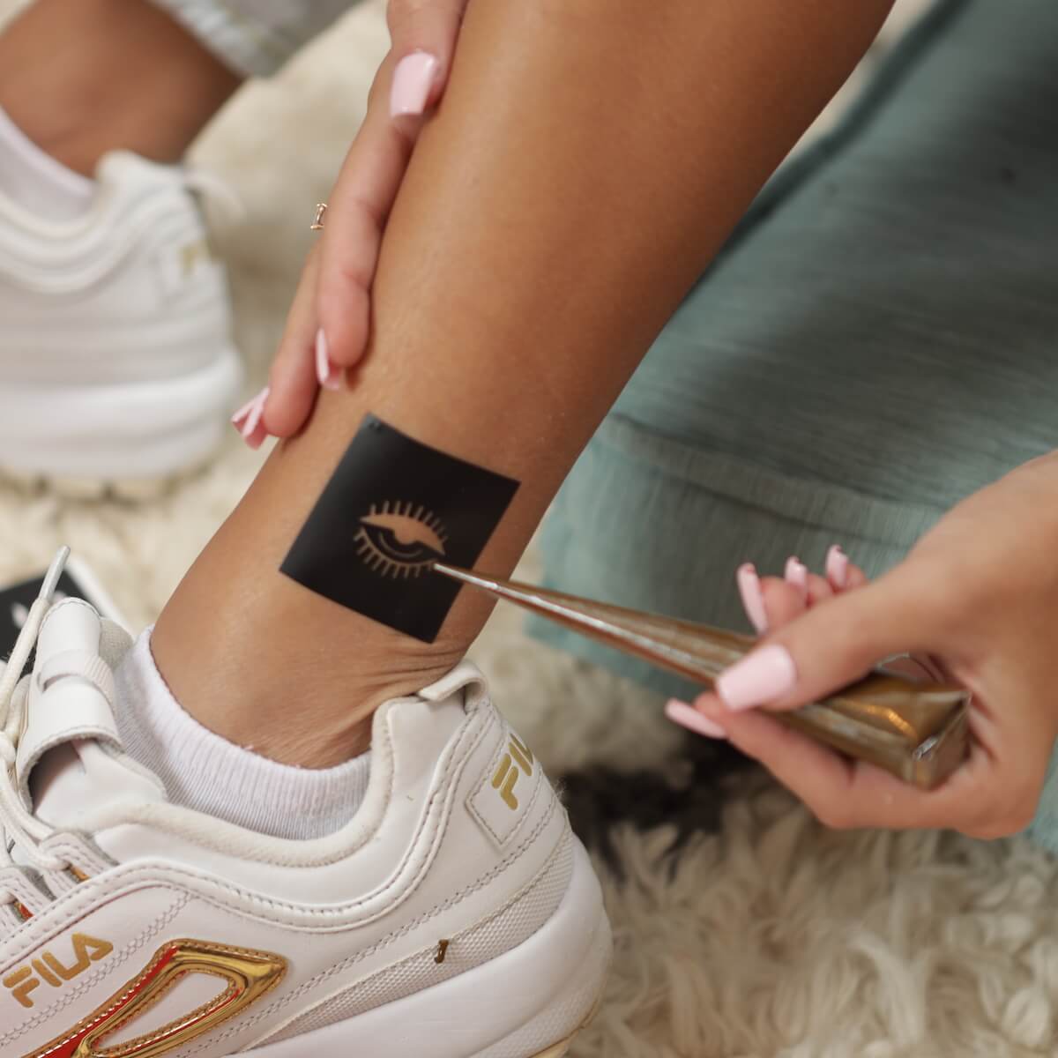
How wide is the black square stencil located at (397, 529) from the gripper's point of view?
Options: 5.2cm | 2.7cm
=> 5.2cm
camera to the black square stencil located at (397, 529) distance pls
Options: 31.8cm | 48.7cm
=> 48.7cm
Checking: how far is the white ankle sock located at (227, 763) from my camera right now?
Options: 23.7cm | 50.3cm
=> 50.3cm
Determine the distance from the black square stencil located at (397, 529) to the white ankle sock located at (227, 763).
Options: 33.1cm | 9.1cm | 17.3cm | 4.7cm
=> 9.1cm
